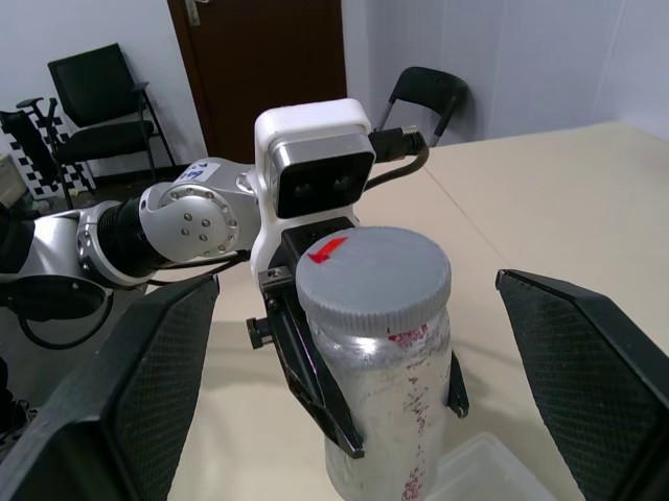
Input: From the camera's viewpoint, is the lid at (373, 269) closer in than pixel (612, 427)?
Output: No.
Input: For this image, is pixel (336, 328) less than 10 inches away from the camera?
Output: Yes.
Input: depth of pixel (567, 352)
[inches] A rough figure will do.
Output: Looks like 3 inches.
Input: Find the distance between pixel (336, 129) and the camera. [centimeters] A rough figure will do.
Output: Depth: 17 centimeters.
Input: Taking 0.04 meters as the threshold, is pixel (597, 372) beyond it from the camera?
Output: Yes.
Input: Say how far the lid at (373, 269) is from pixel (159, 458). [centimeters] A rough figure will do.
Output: Best guess: 8 centimeters.
